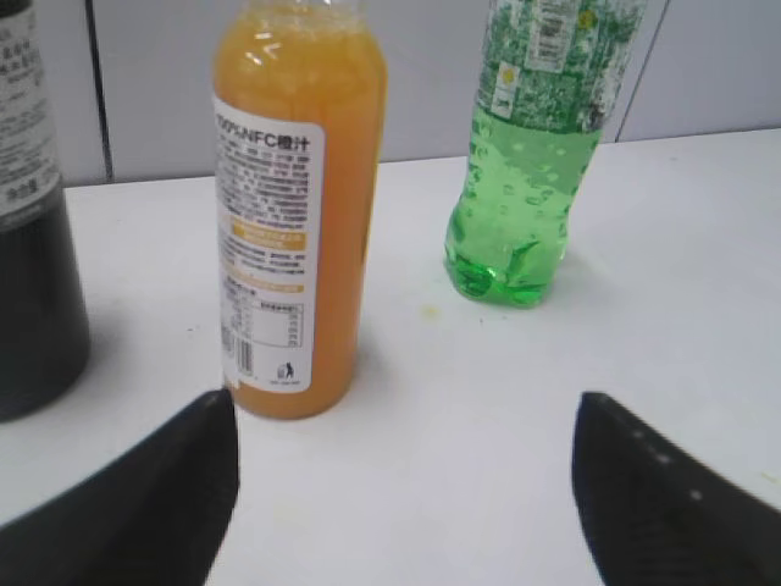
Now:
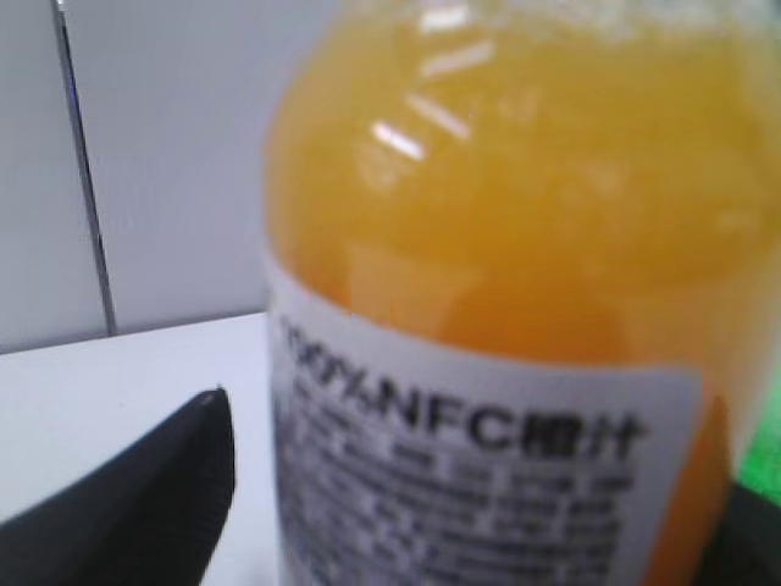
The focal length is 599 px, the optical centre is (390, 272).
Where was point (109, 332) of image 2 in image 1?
[108, 181]
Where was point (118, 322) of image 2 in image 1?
[115, 174]
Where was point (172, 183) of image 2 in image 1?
[153, 80]
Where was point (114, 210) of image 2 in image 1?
[113, 96]
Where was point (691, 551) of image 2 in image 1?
on the gripper
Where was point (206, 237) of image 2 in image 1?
[176, 120]
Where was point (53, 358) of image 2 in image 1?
[73, 195]
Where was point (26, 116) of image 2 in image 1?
[57, 28]
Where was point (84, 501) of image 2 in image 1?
on the gripper
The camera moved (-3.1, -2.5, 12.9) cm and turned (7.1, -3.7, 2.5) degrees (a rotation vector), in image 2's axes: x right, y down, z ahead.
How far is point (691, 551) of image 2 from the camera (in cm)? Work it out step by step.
Match in image 1: it moves with the camera, so can't triangulate
Estimated depth ~ 7.8 cm
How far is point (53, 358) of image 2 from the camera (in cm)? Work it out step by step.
Match in image 1: (73, 195)
Lens distortion: small
With the camera's turn undone = (73, 195) rotated by (-7.1, 3.7, -2.5) degrees = (122, 283)
Shift in y = 283 - 358 = -75 px
Pixels from centre = 283 - 272 = 11 px
Depth = (focal length * move down - pixels from centre * move ahead) / shift = (599 * (-2.5) - 11 * 12.9) / (-75) = (-1497.5 - 141.9) / (-75) = -1639.4 / (-75) = 21.9 cm
